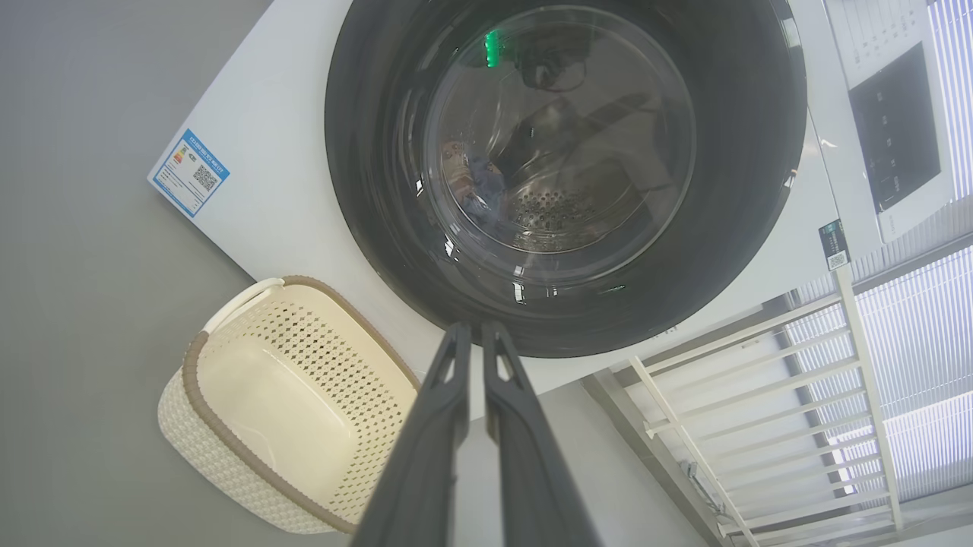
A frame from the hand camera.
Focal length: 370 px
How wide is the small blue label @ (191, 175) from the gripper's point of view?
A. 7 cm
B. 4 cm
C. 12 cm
A
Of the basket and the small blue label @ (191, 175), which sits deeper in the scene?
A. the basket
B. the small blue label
A
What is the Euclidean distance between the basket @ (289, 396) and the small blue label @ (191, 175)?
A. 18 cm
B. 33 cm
B
